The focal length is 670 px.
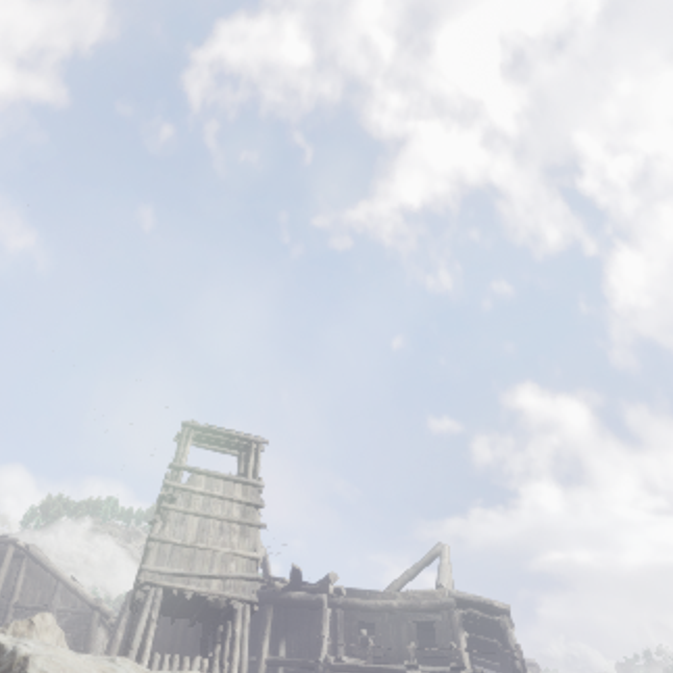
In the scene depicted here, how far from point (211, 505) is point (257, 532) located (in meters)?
1.78

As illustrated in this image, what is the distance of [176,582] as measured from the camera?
71.0ft

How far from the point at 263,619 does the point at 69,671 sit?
16.3 metres

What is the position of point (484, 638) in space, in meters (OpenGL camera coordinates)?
(6.51, -13.80, -33.27)

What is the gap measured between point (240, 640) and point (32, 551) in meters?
23.7

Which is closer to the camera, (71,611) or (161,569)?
(161,569)

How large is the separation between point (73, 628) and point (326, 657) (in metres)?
18.3

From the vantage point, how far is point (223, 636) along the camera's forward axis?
24076 mm

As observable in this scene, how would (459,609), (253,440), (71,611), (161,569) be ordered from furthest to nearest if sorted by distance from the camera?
(71,611), (459,609), (253,440), (161,569)

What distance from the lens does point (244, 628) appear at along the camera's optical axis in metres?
21.7

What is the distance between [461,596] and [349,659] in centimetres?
560

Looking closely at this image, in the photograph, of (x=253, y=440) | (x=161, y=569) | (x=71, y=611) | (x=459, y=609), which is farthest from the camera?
(x=71, y=611)

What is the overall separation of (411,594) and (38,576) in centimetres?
2242

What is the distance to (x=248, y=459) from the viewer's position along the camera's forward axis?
25.0 m

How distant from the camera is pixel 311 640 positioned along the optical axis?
29164 millimetres

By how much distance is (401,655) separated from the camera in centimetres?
2826

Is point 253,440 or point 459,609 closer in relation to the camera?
point 253,440

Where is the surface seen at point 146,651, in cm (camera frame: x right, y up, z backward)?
(-561, -910, -2036)

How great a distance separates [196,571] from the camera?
21859 mm

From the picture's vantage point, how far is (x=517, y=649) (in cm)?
2558

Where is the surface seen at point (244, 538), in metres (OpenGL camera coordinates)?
(-3.19, -6.76, -23.12)

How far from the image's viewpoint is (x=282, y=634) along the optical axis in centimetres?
2933

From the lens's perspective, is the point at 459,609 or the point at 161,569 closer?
the point at 161,569
